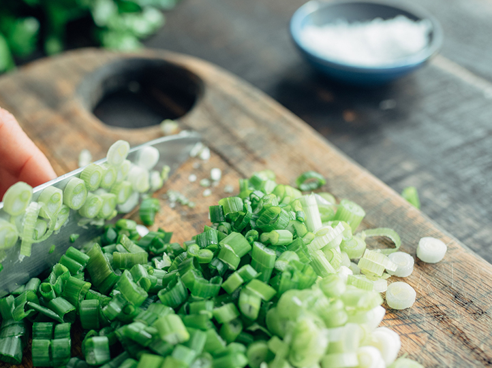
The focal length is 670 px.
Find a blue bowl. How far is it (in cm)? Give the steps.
Location: (362, 14)
Endpoints: (289, 24), (439, 47)
Span in pixels = sqrt((439 - 289)^2 + (47 - 24)^2) = 152 px
Actual span ≈ 9.7 cm
Distance = focal length * actual span / span in pixels = 670 * 9.7 / 152 = 42.8 cm
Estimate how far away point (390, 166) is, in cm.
37.3
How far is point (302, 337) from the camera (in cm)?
25.9
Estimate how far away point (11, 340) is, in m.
0.285
